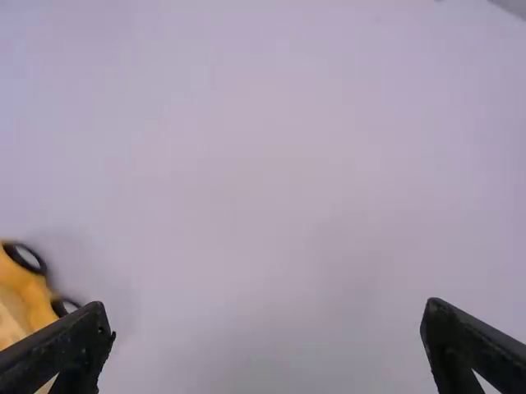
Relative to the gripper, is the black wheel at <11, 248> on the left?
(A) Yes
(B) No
A
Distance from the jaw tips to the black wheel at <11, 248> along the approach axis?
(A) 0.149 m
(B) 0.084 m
B
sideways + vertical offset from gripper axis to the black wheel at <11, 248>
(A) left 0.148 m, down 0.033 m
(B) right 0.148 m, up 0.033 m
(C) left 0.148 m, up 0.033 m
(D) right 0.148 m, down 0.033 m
A
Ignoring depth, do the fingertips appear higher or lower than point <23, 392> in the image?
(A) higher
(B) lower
A
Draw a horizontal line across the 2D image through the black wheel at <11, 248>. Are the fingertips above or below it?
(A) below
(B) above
A
